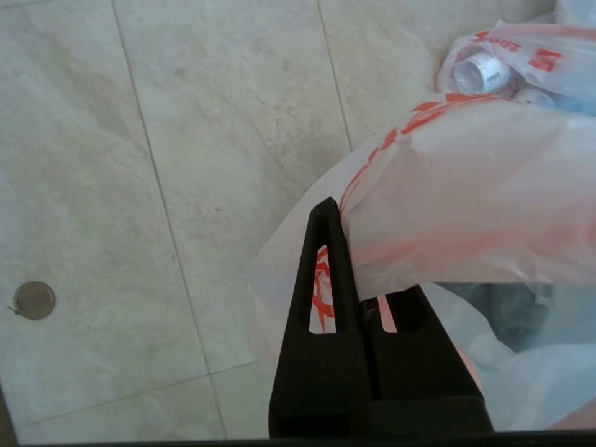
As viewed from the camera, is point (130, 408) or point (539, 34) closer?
point (539, 34)

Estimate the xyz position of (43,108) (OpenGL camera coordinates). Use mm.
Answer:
(-372, 167, -600)

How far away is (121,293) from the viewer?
0.63 metres

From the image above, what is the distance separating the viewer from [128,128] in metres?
0.61

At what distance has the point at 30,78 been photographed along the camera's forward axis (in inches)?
23.47

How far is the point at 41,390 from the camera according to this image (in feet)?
2.07

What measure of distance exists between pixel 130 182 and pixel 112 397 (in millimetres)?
338

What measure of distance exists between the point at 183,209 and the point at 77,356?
281mm

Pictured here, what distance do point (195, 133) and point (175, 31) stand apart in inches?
5.96

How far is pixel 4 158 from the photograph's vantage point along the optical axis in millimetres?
601

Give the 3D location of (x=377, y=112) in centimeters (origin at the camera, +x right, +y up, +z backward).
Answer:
(12.8, 17.8, -64.7)

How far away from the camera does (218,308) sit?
0.64 metres

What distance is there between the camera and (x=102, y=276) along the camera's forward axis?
62.7 centimetres

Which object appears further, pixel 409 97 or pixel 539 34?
pixel 409 97

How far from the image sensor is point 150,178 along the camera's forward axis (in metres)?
0.62

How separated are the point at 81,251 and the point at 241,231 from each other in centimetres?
24.4

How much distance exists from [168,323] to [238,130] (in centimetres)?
32.0

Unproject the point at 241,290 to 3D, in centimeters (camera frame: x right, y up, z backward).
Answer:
(-8.9, -10.6, -64.5)

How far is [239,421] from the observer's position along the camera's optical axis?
0.65 meters

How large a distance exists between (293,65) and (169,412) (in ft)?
1.90
